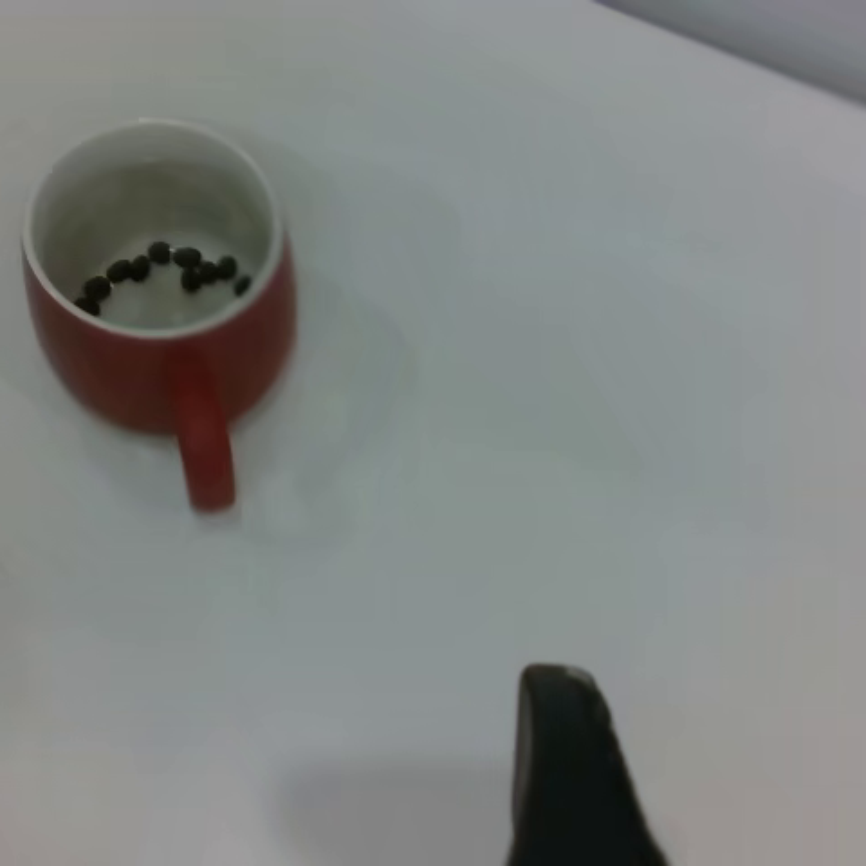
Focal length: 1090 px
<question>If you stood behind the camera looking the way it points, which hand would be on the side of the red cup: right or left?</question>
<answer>Left</answer>
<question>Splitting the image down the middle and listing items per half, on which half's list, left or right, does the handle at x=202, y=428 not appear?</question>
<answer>Right</answer>
